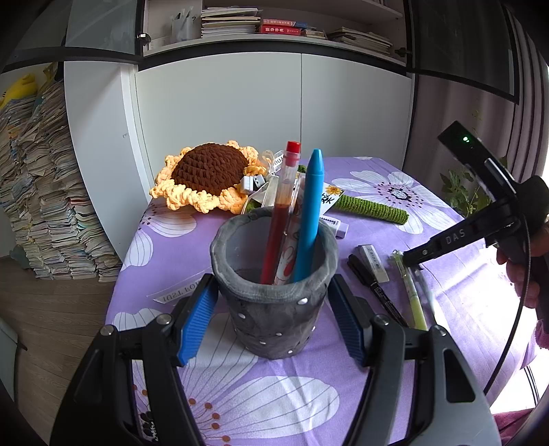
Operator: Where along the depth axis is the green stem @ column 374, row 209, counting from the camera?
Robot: Maybe 291 millimetres.
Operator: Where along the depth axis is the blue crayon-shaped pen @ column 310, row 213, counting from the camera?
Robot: Maybe 111 millimetres.
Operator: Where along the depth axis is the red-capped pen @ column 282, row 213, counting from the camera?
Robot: Maybe 123 millimetres.
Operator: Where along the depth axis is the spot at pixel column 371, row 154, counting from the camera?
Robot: Maybe 791 millimetres.
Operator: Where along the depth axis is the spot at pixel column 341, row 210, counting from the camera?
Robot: Maybe 320 millimetres.
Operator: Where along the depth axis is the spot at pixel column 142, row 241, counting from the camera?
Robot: Maybe 263 millimetres.
